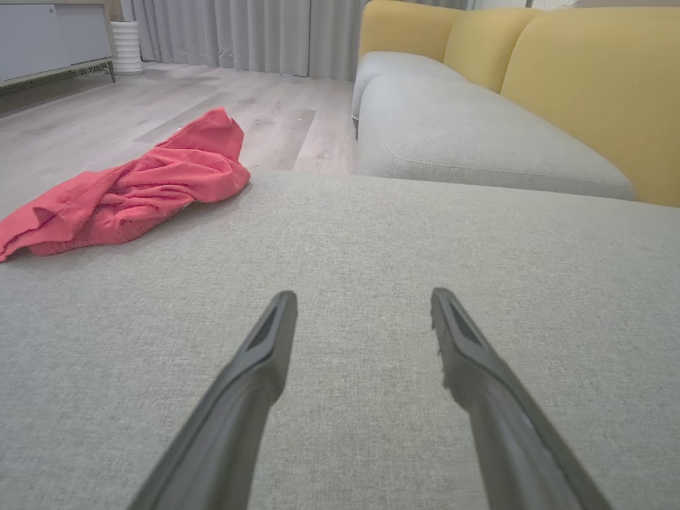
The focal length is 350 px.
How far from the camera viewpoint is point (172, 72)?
10.322 feet

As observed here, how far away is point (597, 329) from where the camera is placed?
0.238 metres

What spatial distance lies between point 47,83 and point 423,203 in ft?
10.620

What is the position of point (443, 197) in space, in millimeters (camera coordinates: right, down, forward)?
(124, -69, 412)

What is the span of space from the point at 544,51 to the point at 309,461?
5.046ft

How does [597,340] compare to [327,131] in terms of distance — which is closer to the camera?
[597,340]

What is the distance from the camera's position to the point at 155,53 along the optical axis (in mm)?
3568

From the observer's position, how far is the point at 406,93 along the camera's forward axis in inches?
43.66

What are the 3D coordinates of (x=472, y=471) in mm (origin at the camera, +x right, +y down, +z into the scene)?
(67, 110, 165)

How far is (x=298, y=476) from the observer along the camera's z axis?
0.164 meters

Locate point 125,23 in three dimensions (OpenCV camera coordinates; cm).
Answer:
(-165.3, -179.4, 275.5)

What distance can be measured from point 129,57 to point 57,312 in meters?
3.480

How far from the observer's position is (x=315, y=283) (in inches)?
10.46

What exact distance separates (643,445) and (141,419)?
0.914ft

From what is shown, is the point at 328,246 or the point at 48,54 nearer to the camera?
the point at 328,246

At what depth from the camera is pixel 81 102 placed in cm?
215.4

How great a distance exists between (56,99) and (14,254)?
2.563 m

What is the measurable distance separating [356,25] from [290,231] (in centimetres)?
373.3

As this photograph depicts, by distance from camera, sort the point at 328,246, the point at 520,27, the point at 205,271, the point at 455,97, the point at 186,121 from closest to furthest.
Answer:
the point at 205,271
the point at 328,246
the point at 455,97
the point at 520,27
the point at 186,121

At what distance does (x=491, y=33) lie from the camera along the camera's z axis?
5.547 ft

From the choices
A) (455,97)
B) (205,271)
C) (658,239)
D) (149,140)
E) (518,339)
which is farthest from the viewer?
(149,140)

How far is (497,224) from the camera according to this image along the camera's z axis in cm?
35.5

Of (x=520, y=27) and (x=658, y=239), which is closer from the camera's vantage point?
(x=658, y=239)
